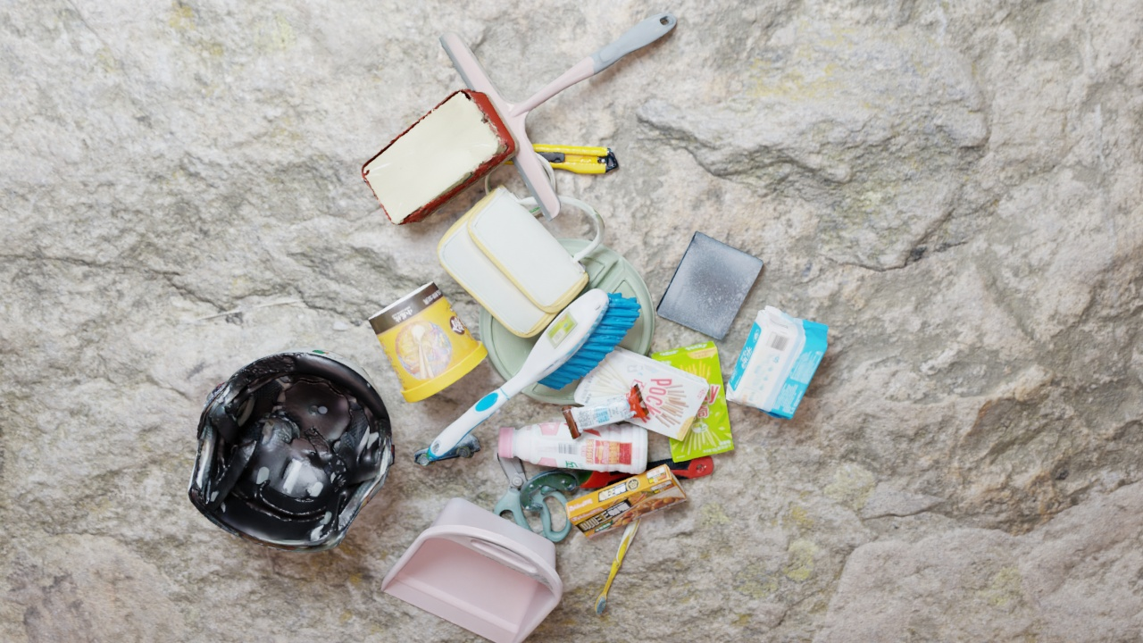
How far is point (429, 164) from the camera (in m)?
0.895
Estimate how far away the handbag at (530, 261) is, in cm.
98.3
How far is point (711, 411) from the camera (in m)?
1.087
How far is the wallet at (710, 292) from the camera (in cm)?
105.2
